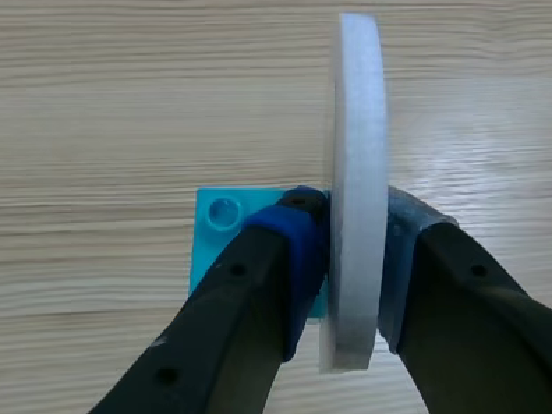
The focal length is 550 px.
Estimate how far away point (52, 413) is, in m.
0.19
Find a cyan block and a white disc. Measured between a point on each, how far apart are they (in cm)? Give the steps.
Cyan block: pixel (225, 208), depth ≈ 16.4 cm
White disc: pixel (360, 103), depth ≈ 11.7 cm
Gap across the image ≈ 4.2 cm
Depth gap = 16.4 - 11.7 = 4.7 cm
Total distance = √(gap across the image² + depth gap²) = √(4.2² + 4.7²) = 6.3 cm
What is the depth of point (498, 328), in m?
0.10
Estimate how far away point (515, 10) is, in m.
0.30
